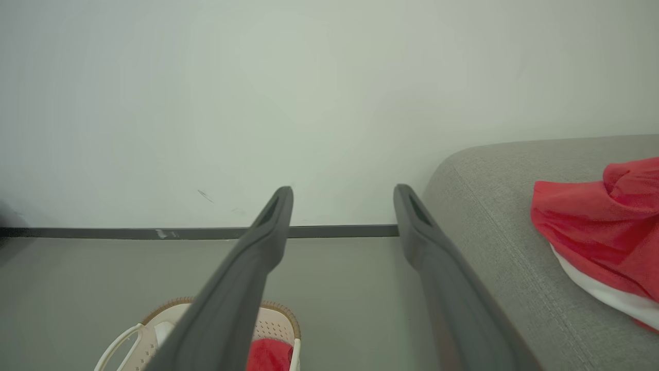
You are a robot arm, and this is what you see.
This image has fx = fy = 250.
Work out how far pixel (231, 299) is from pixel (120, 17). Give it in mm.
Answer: 663
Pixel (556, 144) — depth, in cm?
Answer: 41.3
